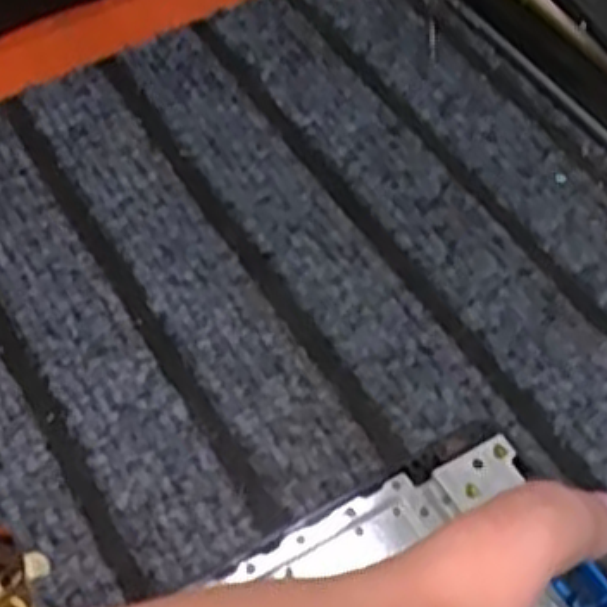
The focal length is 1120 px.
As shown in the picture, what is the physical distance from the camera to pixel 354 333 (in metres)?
0.309

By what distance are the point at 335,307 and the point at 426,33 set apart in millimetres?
123

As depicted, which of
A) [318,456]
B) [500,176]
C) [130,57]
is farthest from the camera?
[130,57]

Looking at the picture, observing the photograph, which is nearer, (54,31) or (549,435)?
(549,435)

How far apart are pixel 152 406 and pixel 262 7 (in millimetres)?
170

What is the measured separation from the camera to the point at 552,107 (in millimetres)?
362

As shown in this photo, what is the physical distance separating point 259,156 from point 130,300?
68mm

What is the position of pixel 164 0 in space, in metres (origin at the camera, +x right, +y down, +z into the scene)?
(-0.052, -0.114, 0.414)

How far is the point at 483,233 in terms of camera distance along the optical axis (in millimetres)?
329

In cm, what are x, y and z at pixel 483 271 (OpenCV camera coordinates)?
(5.1, -0.9, 32.0)

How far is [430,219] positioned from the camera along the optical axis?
333 millimetres

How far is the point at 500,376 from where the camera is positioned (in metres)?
0.300

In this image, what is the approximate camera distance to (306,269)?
0.322 metres

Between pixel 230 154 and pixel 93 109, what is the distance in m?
0.052

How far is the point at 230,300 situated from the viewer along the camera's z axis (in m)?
0.316

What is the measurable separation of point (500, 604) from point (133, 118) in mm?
227

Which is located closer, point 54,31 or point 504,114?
point 504,114

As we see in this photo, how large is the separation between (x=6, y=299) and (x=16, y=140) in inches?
2.63

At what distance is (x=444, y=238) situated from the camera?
0.328m

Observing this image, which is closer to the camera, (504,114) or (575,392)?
(575,392)

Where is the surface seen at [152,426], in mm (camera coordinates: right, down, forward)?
(-39, 32, 292)

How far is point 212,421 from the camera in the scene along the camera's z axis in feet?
0.958

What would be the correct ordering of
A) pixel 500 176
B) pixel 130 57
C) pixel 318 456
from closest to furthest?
pixel 318 456, pixel 500 176, pixel 130 57
